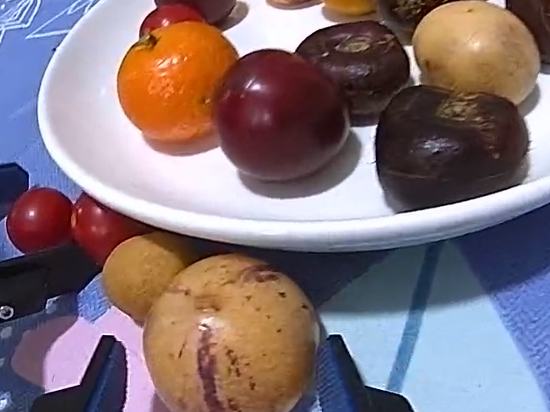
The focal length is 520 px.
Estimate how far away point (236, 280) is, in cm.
12.0
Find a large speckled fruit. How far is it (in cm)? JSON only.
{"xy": [231, 345], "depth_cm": 11.1}
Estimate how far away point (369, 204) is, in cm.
14.5
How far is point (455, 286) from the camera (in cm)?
13.3
